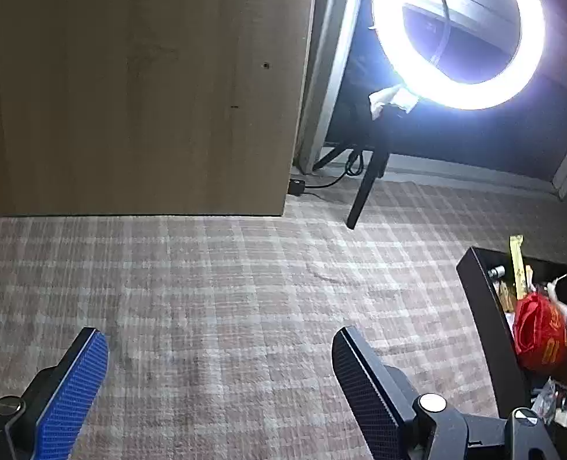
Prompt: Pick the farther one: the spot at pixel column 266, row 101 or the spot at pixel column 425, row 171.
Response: The spot at pixel column 425, row 171.

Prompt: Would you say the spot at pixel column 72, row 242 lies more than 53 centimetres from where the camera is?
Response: Nope.

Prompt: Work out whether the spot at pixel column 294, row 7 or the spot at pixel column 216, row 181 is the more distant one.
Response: The spot at pixel column 216, row 181.

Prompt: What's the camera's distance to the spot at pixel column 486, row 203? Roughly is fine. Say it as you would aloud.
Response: Seventy centimetres.

